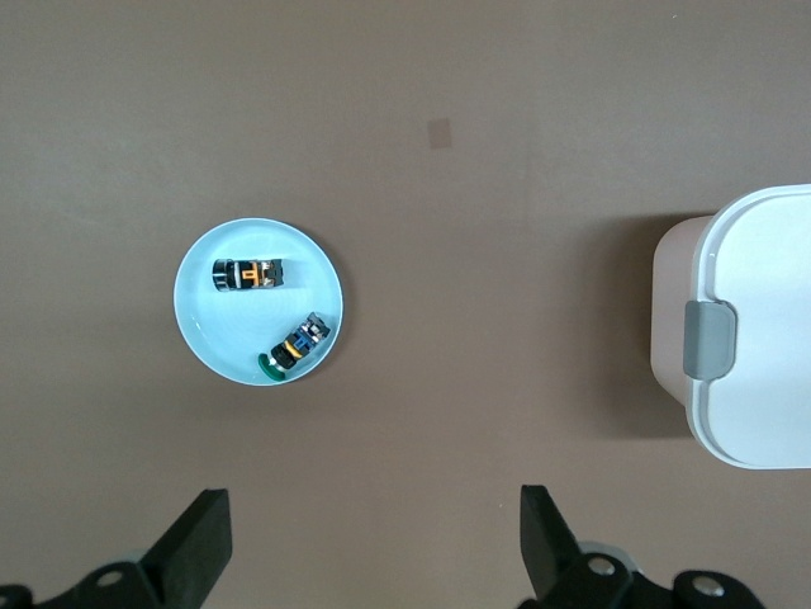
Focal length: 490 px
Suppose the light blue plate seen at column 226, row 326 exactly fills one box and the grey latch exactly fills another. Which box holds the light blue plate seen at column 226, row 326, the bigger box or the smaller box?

the bigger box

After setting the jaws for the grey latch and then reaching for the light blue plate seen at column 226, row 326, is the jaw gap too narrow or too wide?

too narrow

